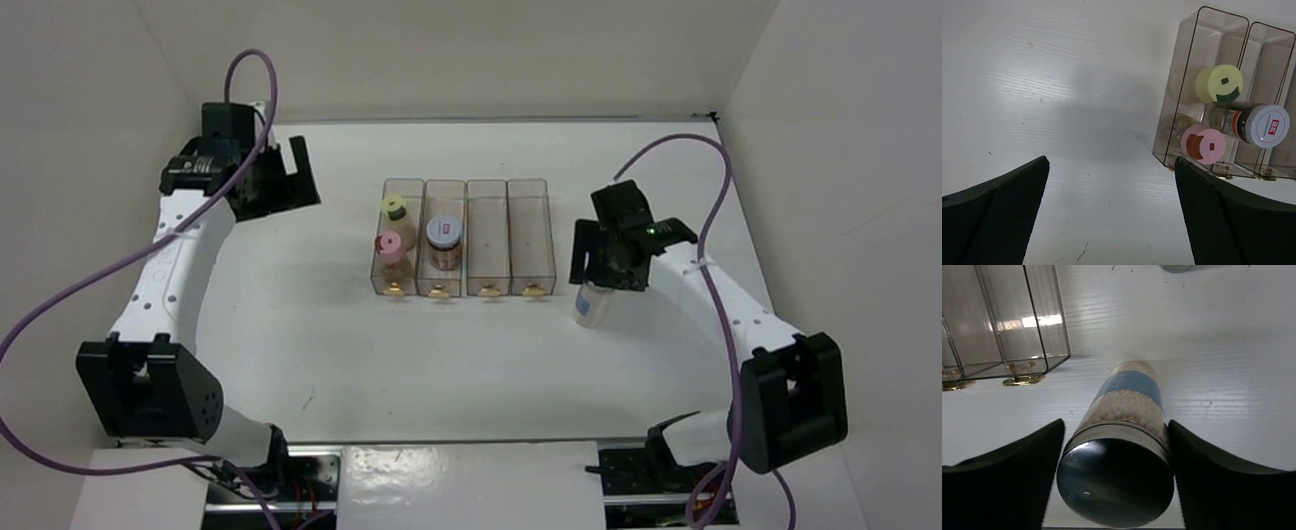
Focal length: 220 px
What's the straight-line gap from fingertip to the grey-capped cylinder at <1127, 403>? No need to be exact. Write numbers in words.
Three centimetres
